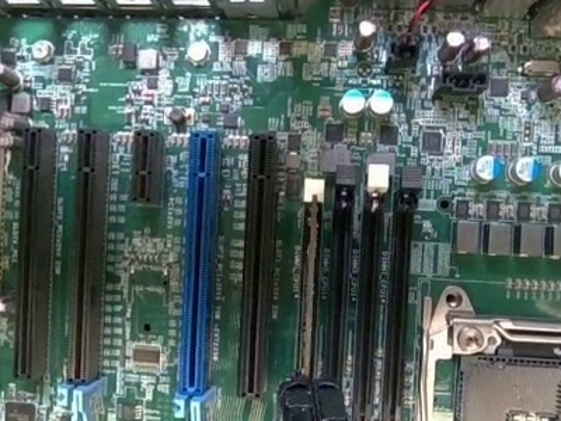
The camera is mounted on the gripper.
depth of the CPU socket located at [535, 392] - 18.4 cm
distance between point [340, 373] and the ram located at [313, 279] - 3.4 cm
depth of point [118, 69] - 20.2 cm
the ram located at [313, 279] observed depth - 18.9 cm
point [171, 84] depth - 20.0 cm
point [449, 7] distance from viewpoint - 19.2 cm
